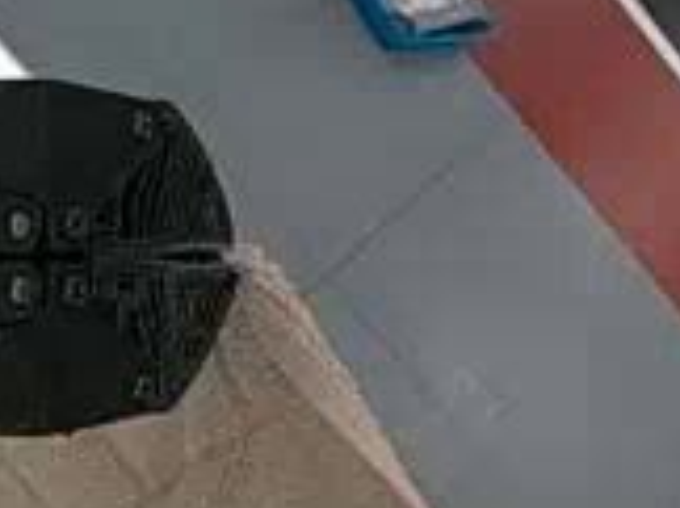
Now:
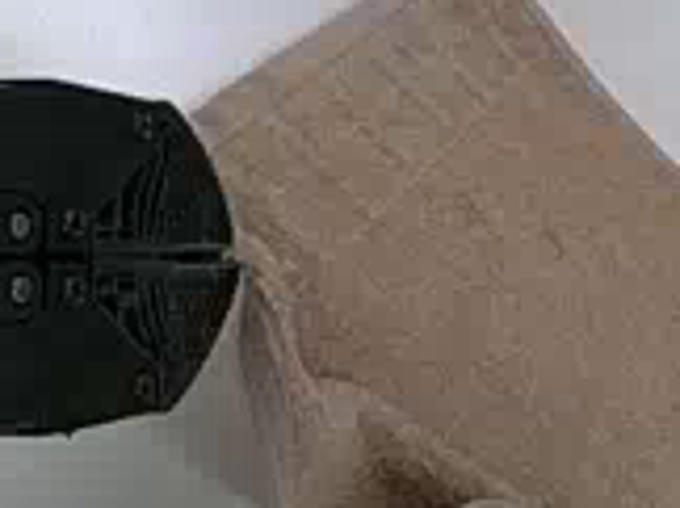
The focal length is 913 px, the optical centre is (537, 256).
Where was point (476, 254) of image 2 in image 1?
out of view
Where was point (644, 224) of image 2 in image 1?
out of view
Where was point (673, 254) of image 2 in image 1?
out of view
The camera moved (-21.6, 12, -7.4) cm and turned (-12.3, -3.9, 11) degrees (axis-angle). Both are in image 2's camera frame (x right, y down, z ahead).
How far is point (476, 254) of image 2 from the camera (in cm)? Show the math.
Same point in image 1: out of view, so can't triangulate
Depth ~ 36.6 cm
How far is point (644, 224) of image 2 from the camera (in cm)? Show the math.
Same point in image 1: out of view, so can't triangulate
Depth ~ 42.6 cm
